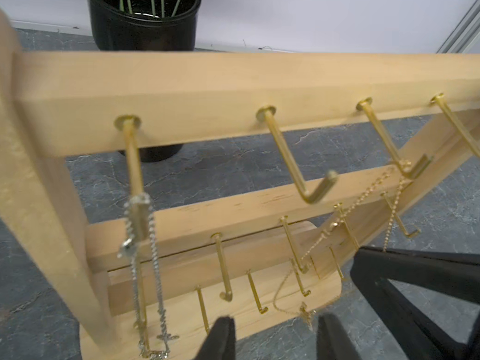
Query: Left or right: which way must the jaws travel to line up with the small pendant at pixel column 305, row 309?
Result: The small pendant at pixel column 305, row 309 is positioned to the gripper's right.
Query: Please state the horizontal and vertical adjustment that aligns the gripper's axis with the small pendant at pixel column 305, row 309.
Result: To line the gripper up with the small pendant at pixel column 305, row 309 in its own frame, it should move 4 cm to the right and 18 cm down.
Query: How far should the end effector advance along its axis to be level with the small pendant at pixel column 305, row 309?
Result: The remaining forward travel before the fingers are even with the small pendant at pixel column 305, row 309 is 15 cm.
